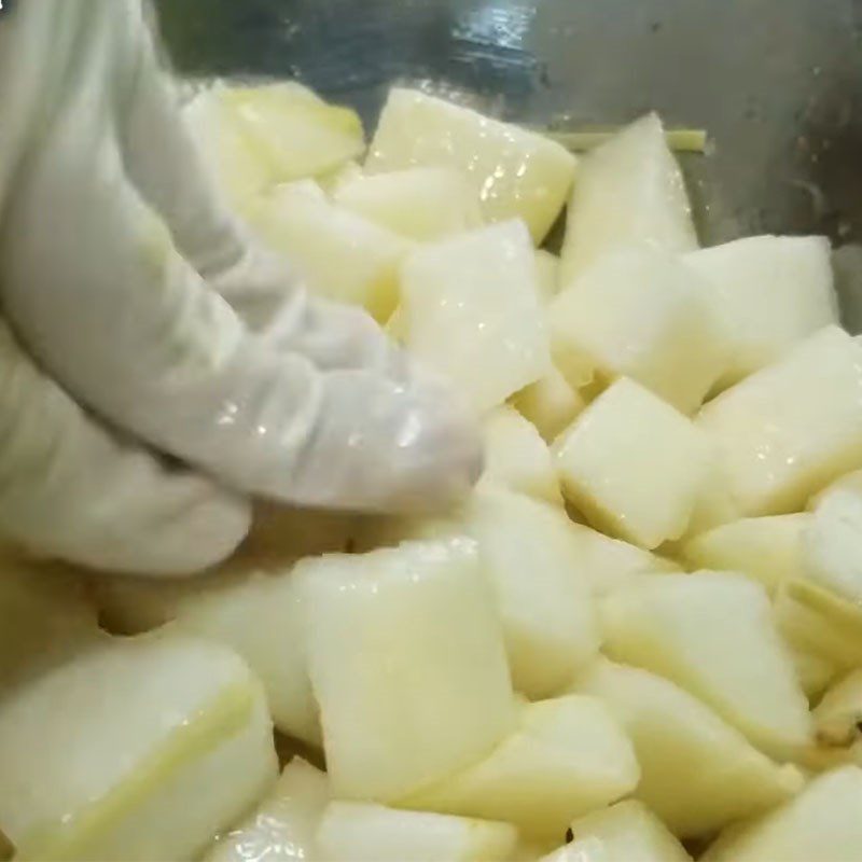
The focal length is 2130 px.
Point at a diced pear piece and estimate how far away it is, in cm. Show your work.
Pixel: (405, 666)
Opposite edges: (401, 545), (409, 791)
Apparent size = sqrt((409 - 401)^2 + (791 - 545)^2) = 246 px
True size ≈ 3.2 cm
Distance from the camera = focal length * true size / apparent size = 2130 * 3.2 / 246 = 27.7 cm
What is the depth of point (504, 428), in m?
0.33
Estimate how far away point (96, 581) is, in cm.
28.7
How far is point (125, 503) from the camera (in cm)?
26.6
